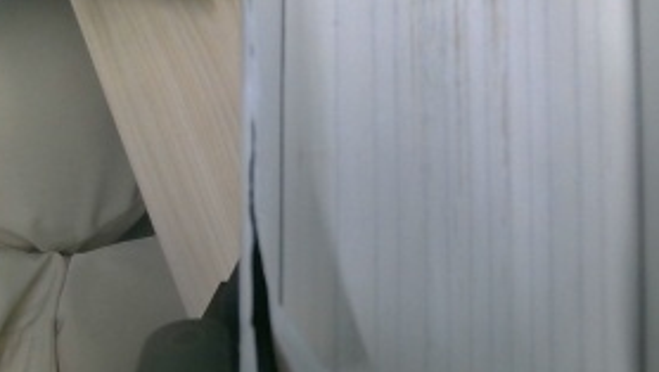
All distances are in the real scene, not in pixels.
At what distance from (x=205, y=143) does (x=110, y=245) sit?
0.622 feet

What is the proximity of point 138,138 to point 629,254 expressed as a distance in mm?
265

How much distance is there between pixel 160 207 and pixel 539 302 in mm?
247

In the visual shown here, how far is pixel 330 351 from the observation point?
0.214 feet

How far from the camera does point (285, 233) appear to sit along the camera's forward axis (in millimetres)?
66

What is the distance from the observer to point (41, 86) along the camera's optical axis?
1.216ft

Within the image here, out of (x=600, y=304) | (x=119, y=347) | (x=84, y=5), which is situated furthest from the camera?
(x=119, y=347)

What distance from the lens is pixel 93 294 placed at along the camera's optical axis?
37.1 cm

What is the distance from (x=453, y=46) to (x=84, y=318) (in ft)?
1.194

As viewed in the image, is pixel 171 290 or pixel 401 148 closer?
pixel 401 148

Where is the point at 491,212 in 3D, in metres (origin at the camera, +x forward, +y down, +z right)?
(0.063, 0.003, 0.020)

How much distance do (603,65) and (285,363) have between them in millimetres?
54

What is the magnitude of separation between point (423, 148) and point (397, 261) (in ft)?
0.048

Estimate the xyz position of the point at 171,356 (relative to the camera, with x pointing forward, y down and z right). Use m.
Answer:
(0.070, 0.024, -0.022)

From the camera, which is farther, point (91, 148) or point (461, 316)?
point (91, 148)

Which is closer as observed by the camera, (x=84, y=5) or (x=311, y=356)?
(x=311, y=356)

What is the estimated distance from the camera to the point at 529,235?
62mm

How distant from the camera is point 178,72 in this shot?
0.284 m

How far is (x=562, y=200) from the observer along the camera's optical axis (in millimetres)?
62

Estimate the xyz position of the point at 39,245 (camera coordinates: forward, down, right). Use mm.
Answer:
(393, 45, -217)

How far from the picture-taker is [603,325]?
0.060 m

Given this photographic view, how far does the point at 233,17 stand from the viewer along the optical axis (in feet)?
0.926

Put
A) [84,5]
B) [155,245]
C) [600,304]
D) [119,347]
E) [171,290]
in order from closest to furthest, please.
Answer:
[600,304] < [84,5] < [119,347] < [171,290] < [155,245]
